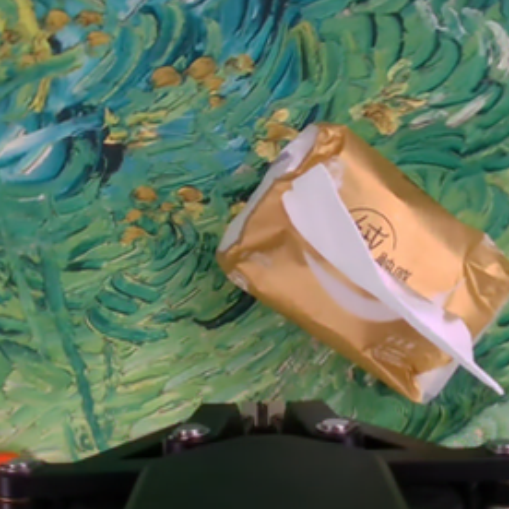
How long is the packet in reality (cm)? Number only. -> 12.8
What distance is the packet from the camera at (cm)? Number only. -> 36.0
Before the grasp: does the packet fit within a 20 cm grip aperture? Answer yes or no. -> yes
